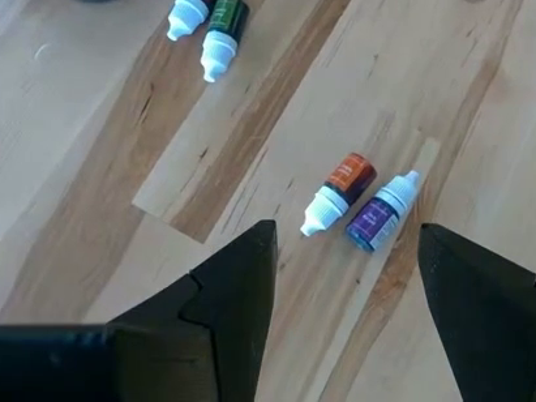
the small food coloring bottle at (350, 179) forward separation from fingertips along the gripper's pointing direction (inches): 4.0
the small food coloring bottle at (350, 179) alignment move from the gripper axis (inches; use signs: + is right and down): 0.2, 0.8
